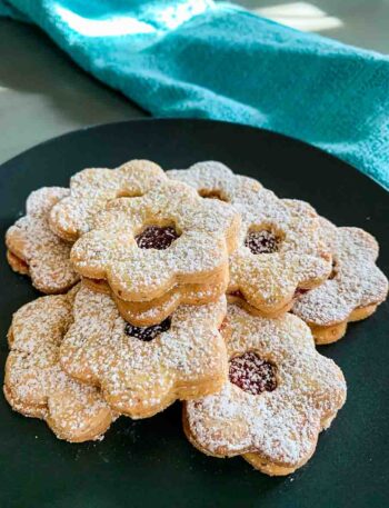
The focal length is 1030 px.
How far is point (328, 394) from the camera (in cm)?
35.9
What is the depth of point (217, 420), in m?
0.350
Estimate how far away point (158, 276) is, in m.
0.353
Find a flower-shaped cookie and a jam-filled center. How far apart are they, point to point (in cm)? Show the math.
Flower-shaped cookie: at (268, 395), depth ~ 35.9 cm
Jam-filled center: at (252, 374), depth ~ 36.8 cm
Offset in the image plane ~ 0.8 cm
Depth offset = 36.8 - 35.9 = 0.9 cm
Total distance = sqrt(offset in the image plane**2 + depth offset**2) = sqrt(0.8**2 + 0.9**2) = 1.2 cm
